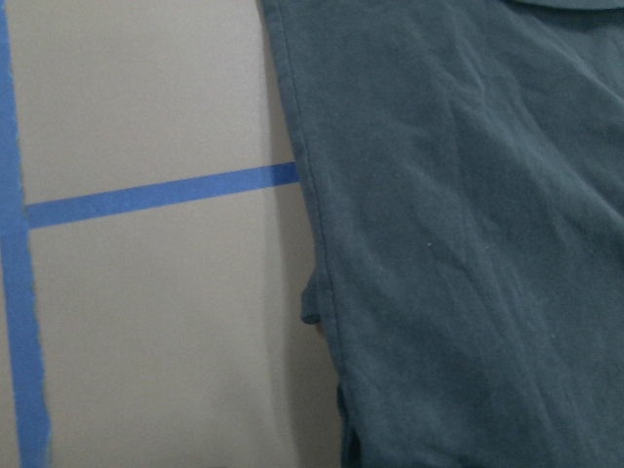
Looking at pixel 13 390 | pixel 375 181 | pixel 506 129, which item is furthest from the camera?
pixel 506 129

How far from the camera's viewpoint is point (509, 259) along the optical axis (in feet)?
0.616

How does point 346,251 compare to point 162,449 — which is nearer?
point 162,449

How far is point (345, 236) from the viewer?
175 mm

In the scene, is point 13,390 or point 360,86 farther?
point 360,86

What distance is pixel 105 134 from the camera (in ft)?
0.605

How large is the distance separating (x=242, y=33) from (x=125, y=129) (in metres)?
0.075

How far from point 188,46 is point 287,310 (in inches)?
5.10

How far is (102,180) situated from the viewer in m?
0.177

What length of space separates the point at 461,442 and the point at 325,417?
4.8 centimetres

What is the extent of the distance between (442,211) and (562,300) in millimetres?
63

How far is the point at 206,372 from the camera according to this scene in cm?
16.0

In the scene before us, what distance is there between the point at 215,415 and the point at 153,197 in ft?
0.281

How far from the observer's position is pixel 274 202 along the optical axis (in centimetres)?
19.0

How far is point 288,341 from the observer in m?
0.170

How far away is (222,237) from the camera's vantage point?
179mm

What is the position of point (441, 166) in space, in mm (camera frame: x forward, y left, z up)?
(194, -55, 30)

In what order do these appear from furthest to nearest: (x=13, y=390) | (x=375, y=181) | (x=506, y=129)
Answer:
(x=506, y=129), (x=375, y=181), (x=13, y=390)

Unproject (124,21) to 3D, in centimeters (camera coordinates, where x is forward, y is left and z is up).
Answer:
(20.5, 8.5, 9.7)

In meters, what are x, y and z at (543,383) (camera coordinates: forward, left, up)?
(0.171, -0.087, -0.055)

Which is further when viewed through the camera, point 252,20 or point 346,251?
point 252,20

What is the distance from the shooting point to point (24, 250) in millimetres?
162

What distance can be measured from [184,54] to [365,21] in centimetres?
8.7
